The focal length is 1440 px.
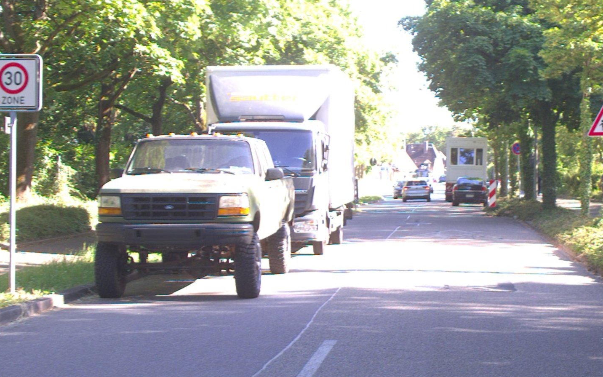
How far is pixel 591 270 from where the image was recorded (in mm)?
23715

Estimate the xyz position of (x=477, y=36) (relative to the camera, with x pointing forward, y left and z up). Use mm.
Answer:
(44905, -5469, 4697)

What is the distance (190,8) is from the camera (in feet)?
92.3

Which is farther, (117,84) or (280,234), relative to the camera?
(117,84)

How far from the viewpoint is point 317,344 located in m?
13.2

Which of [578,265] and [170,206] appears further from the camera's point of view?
[578,265]

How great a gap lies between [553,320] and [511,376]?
469 centimetres

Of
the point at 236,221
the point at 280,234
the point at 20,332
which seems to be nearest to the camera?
the point at 20,332

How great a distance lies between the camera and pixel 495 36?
44017mm

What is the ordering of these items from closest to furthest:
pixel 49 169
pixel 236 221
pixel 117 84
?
1. pixel 236 221
2. pixel 49 169
3. pixel 117 84

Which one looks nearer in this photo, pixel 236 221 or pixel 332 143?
pixel 236 221

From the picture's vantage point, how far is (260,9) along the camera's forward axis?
32.6m

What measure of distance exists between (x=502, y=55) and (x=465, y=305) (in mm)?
29465

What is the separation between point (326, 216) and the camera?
26553 millimetres

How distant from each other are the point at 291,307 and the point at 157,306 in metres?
1.59

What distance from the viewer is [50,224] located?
98.4ft

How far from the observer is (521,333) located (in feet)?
46.8

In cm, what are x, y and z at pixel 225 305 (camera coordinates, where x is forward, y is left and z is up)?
(1702, 89, -137)

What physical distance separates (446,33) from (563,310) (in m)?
29.6

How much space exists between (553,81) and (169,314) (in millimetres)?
29494

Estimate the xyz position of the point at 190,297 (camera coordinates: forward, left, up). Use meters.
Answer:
(18.10, 1.40, -1.36)

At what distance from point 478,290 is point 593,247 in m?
8.33

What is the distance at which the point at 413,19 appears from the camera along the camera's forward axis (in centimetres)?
4780
